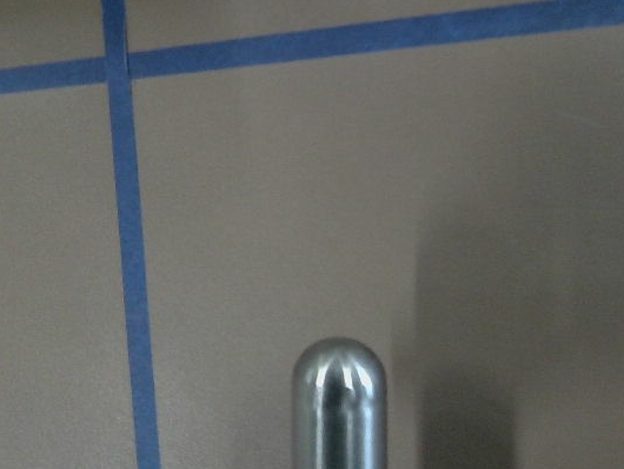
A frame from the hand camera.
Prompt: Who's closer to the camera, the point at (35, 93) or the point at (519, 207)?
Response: point at (519, 207)

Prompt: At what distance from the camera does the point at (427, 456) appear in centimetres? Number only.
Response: 18.7

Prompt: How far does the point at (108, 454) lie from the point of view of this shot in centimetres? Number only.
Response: 21.6

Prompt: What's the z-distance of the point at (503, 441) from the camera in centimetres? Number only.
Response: 18.1

